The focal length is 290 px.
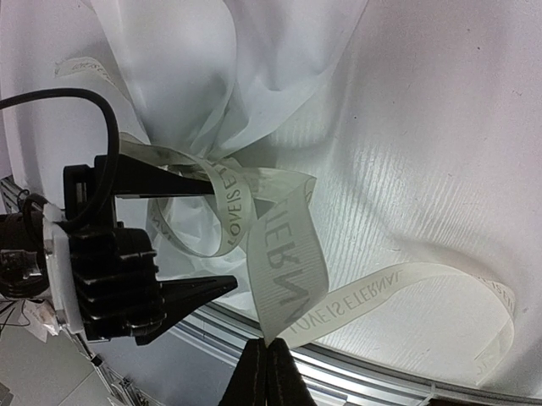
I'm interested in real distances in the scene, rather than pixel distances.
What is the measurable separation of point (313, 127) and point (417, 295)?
16.8 centimetres

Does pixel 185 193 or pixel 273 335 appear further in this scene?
pixel 185 193

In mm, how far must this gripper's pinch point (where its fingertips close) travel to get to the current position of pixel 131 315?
49

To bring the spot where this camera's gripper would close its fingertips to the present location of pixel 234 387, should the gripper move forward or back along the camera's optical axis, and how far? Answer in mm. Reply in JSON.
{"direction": "back", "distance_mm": 30}

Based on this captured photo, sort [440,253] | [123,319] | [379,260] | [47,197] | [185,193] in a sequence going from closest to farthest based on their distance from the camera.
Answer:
1. [123,319]
2. [185,193]
3. [440,253]
4. [379,260]
5. [47,197]

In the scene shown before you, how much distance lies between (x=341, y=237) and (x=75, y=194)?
19.4cm

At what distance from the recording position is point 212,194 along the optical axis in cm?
20.9

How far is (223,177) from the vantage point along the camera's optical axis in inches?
7.49

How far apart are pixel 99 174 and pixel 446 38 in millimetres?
229

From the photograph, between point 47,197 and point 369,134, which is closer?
point 369,134

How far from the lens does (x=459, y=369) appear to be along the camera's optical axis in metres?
0.233

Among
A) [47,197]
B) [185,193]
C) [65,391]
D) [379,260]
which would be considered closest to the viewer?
[185,193]

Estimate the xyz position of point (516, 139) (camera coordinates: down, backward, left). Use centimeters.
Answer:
(-4.4, -14.5, -17.2)

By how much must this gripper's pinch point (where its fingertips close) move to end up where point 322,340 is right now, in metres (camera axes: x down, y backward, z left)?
(0.098, -0.197, -0.060)

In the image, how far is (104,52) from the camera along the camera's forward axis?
0.253 m

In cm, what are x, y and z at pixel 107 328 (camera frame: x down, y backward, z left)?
(4.1, -8.0, 5.1)

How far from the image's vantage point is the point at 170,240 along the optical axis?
232 millimetres

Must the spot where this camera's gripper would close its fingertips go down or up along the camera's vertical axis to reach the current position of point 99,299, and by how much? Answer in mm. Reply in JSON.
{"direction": "up", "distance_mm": 22}

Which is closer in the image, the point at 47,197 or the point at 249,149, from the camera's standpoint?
the point at 249,149

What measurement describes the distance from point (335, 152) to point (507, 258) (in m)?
0.168

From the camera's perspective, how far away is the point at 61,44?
0.907ft

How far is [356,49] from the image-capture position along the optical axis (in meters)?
0.170

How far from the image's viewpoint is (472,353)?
0.220 meters

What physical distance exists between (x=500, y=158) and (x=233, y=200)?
0.626 ft

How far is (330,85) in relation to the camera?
0.616ft

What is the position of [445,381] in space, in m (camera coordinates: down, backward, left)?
(0.203, -0.246, -0.207)

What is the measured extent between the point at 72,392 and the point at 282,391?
1798mm
